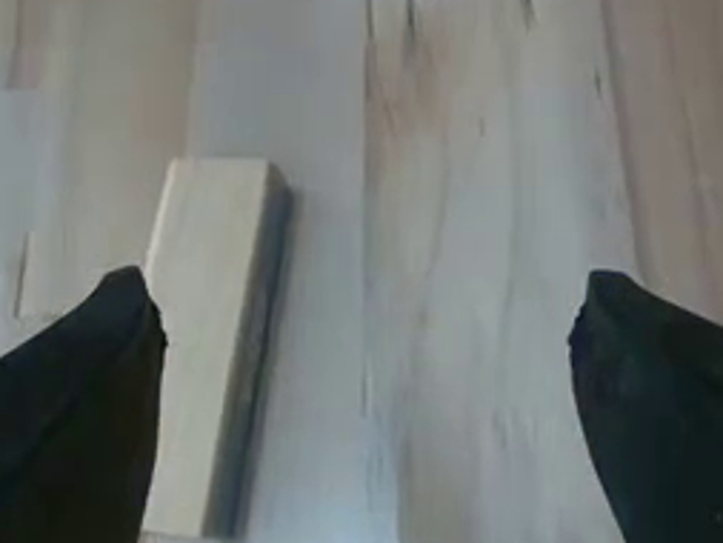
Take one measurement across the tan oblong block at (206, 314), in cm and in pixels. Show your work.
Actual size ≈ 7.5 cm
Edge pixels: (175, 535), (228, 159)
Apparent size = √((228 - 175)² + (535 - 159)²) = 380 px
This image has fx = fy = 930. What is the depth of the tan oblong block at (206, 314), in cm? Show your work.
Distance = focal length × actual size / apparent size = 930 × 7.5 / 380 = 18.4 cm
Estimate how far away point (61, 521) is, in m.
0.071
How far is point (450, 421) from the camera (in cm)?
17.6
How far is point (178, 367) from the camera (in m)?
0.181
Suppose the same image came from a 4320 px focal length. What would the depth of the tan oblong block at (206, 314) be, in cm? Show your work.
Distance = focal length × actual size / apparent size = 4320 × 7.5 / 380 = 85.3 cm
